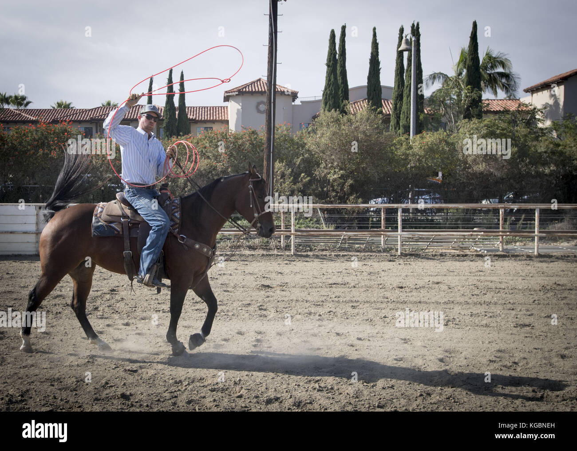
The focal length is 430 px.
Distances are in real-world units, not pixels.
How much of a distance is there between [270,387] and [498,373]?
91.4 inches

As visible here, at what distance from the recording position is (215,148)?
65.1ft

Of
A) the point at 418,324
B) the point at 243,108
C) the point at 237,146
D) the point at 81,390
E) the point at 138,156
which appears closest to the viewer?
the point at 81,390

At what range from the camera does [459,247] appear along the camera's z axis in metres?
14.0

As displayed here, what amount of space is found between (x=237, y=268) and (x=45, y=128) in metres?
12.3

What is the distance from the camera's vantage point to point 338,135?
19688 mm

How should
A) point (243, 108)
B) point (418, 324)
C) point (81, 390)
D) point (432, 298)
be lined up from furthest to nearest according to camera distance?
1. point (243, 108)
2. point (432, 298)
3. point (418, 324)
4. point (81, 390)

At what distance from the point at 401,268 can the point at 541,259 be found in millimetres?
4670

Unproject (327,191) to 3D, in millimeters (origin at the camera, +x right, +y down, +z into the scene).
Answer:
(1807, -1601, 20016)

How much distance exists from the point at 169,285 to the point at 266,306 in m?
2.42

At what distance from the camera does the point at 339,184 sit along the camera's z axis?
64.8ft

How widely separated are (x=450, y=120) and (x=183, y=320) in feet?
96.6

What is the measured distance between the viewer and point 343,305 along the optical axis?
7.28m

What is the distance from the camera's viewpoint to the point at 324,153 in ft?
66.3

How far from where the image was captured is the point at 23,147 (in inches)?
679

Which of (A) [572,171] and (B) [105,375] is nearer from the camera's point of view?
(B) [105,375]

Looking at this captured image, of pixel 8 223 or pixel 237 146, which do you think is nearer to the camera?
pixel 8 223

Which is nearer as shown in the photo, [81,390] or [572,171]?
[81,390]

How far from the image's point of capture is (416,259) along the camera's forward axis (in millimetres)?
12430

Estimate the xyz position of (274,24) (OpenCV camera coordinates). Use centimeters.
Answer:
(-49, -708, 1510)

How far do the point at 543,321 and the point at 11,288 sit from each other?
904cm

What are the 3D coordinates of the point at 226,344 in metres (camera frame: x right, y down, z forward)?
(-0.78, 1.49, 5.39)

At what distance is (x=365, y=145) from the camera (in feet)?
65.2
